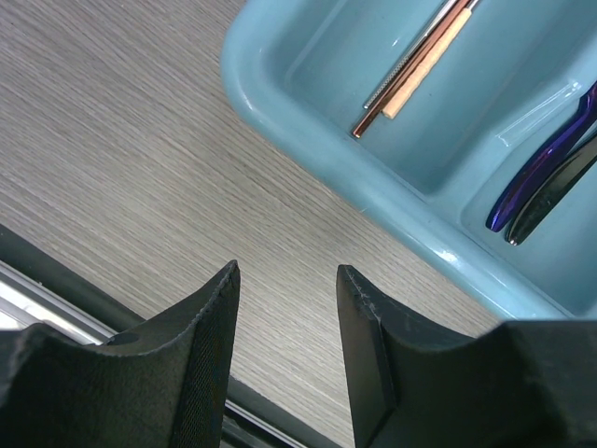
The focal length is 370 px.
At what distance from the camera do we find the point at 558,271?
0.246m

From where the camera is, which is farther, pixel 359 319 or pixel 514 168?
pixel 514 168

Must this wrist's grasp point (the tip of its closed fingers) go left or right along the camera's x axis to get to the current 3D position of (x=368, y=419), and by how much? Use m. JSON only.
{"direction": "right", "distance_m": 0.021}

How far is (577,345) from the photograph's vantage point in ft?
0.110

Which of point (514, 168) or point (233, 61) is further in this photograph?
point (514, 168)

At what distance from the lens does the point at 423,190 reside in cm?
20.8

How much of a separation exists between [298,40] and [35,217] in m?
0.215

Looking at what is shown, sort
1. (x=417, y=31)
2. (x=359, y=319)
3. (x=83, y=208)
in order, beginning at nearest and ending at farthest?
1. (x=359, y=319)
2. (x=417, y=31)
3. (x=83, y=208)

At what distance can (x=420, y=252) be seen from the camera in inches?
6.59

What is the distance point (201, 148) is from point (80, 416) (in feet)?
0.715

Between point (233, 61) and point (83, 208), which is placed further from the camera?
point (83, 208)

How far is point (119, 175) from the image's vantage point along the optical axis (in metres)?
0.247

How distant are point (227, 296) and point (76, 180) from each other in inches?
7.38

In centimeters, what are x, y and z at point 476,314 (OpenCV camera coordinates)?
(13.0, 6.5, 26.9)

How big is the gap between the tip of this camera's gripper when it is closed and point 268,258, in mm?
111

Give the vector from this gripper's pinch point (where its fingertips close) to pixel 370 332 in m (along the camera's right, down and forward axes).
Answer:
(0.021, 0.008, -0.061)

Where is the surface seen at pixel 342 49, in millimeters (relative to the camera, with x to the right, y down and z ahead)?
(27, -112, 230)

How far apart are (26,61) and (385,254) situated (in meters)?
0.270

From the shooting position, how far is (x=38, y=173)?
0.246 m

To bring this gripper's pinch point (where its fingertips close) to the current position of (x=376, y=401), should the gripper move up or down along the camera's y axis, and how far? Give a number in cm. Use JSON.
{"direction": "down", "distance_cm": 2.2}

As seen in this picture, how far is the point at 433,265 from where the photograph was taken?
0.170m

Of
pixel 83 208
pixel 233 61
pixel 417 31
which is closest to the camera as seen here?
pixel 233 61

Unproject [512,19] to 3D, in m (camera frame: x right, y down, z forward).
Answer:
(0.135, -0.131, 0.230)

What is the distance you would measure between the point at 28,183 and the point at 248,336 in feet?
0.608

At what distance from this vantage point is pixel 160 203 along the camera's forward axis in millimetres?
251

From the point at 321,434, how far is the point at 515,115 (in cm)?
25.9

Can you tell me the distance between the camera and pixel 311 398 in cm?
27.9
